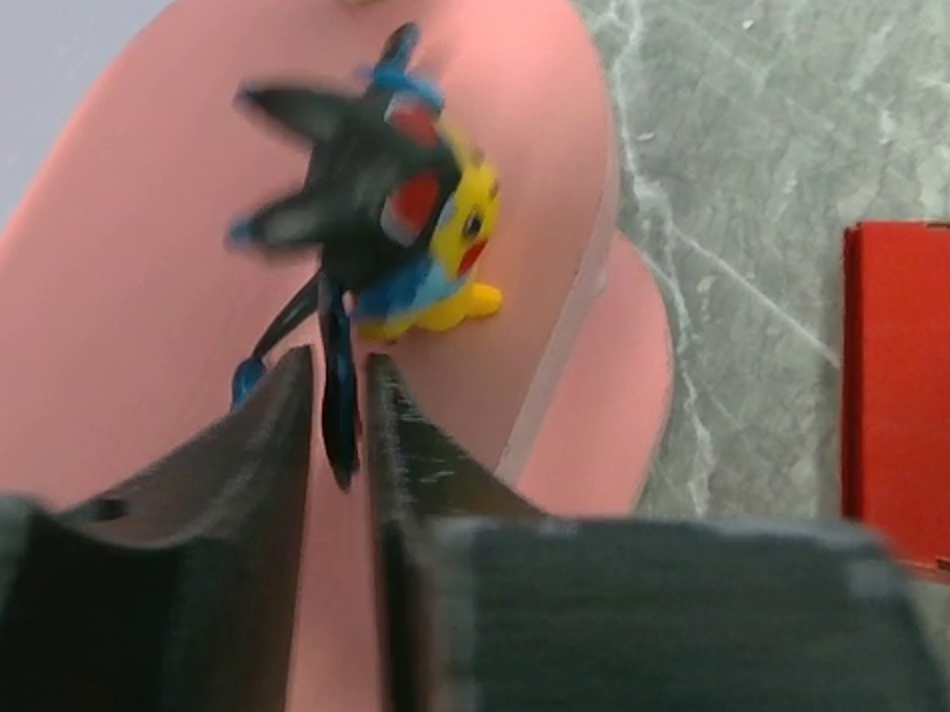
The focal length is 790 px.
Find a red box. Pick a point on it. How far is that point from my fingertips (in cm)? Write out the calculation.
Where the fingertips would meet: pixel (340, 372), depth ≈ 14.9 cm
Red box: pixel (927, 389), depth ≈ 27.2 cm
Forward = object depth - fingertip depth = 27.2 - 14.9 = 12.3 cm
Right of the fingertips ≈ 20.1 cm
Down from the fingertips ≈ 2.1 cm
Distance = √(forward² + right² + down²) = √(12.3² + 20.1² + 2.1²) = 23.7 cm
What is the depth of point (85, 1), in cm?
42.7
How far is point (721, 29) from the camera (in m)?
0.392
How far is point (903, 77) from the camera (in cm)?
34.5
